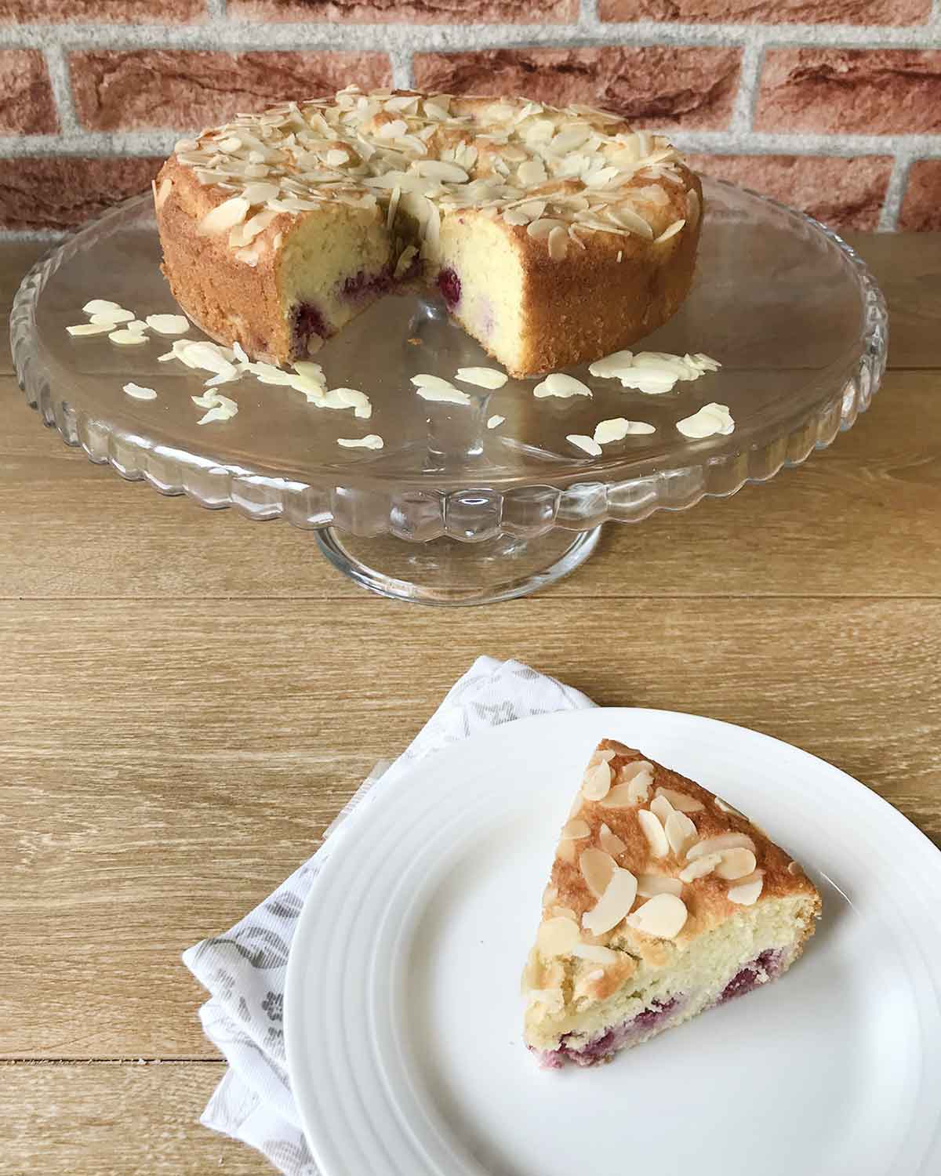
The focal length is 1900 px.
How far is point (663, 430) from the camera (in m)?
0.660
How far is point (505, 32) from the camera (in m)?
0.897
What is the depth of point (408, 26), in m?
0.897
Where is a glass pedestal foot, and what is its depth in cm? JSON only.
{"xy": [458, 564], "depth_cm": 74.8}
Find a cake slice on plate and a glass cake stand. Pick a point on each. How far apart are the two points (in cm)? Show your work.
Cake slice on plate: pixel (654, 912), depth ≈ 56.6 cm
Glass cake stand: pixel (441, 451), depth ≈ 65.4 cm
Gap in the image plane ≈ 15.8 cm
Depth gap = 65.4 - 56.6 = 8.8 cm
Distance = sqrt(gap in the image plane^2 + depth gap^2) = sqrt(15.8^2 + 8.8^2) = 18.1 cm
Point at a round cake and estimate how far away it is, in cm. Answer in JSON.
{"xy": [437, 219], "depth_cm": 73.6}
